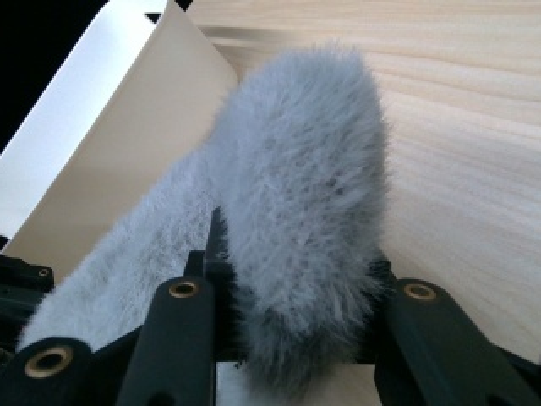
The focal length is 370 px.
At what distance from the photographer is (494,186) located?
0.17 meters

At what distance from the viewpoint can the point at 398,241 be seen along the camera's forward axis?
18.6cm

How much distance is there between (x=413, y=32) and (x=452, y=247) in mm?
146

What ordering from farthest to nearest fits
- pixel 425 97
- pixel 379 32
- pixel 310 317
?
1. pixel 379 32
2. pixel 425 97
3. pixel 310 317

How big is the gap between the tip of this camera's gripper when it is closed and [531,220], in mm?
115

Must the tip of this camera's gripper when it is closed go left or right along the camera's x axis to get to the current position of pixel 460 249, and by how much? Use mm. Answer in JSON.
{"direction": "right", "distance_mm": 83}

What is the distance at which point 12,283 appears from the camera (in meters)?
0.20

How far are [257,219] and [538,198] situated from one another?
13.9 centimetres

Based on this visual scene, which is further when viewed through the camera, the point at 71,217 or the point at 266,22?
the point at 266,22

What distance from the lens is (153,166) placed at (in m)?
0.29

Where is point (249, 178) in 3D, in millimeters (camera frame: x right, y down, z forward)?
(-5, -5, 82)

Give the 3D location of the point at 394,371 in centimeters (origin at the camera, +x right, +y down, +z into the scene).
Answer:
(2.3, 3.1, 6.9)

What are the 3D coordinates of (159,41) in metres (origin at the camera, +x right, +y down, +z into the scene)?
(-0.079, -0.115, 0.254)

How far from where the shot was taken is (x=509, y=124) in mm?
180

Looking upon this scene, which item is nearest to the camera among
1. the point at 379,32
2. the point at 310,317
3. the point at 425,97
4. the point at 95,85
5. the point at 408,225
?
the point at 310,317

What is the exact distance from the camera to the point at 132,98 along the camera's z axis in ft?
0.84

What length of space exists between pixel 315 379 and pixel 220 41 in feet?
1.29

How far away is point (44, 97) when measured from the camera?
15.13 inches

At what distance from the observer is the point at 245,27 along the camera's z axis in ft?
1.24

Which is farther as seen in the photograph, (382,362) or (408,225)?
(408,225)

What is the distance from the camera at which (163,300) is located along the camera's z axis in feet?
0.23

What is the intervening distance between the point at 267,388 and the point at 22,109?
3.463ft

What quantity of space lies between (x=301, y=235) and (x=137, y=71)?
0.23m

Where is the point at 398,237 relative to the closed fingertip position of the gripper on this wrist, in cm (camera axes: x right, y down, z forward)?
(6.3, 1.1, 7.5)

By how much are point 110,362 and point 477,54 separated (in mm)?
227

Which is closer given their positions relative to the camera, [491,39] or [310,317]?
[310,317]

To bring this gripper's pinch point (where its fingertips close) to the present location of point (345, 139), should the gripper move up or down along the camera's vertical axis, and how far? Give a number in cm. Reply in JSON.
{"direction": "up", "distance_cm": 2.0}
